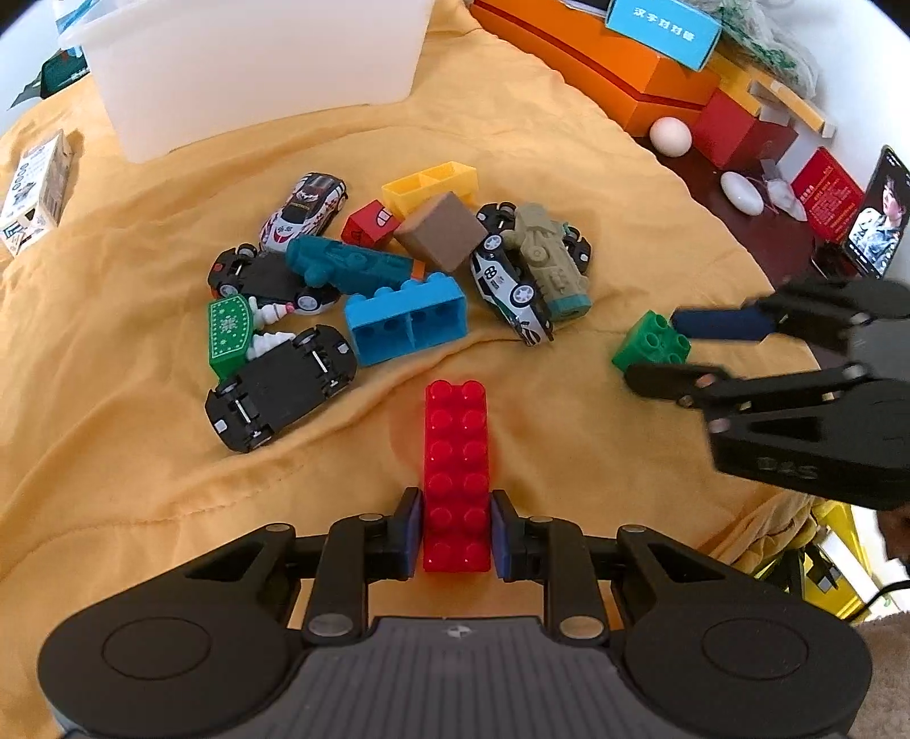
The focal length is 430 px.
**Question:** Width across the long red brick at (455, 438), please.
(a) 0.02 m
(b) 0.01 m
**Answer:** (a)

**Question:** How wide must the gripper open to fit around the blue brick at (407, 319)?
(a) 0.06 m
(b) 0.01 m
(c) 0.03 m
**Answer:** (c)

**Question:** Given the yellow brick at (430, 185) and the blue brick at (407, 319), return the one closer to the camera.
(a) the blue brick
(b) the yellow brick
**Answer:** (a)

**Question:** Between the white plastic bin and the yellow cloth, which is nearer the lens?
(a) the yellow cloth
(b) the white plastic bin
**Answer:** (a)

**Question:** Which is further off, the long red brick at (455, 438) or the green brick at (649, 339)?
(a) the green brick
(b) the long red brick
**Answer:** (a)

